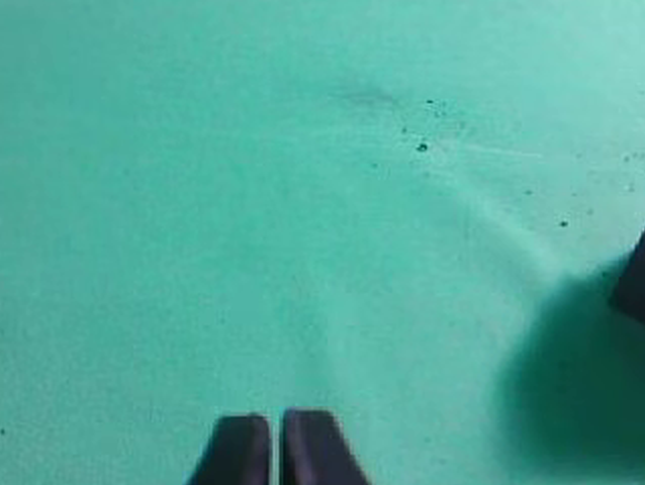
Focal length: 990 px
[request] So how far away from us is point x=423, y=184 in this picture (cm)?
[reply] roughly 40.4 cm
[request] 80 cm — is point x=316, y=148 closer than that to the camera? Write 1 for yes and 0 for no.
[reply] 1
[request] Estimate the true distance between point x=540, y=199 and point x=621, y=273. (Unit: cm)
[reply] roughly 5.8 cm
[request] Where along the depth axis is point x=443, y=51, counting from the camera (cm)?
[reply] roughly 48.7 cm
